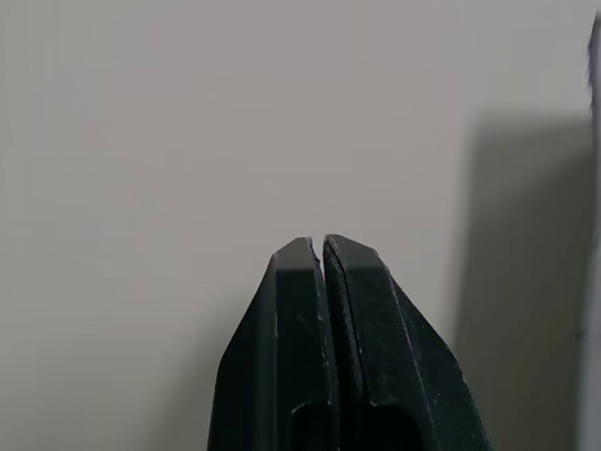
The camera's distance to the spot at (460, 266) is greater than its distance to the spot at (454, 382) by 3.0 in.
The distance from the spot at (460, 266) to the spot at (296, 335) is 3.3 in.
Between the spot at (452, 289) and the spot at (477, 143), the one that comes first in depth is the spot at (452, 289).
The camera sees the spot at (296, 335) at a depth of 2.6 in.
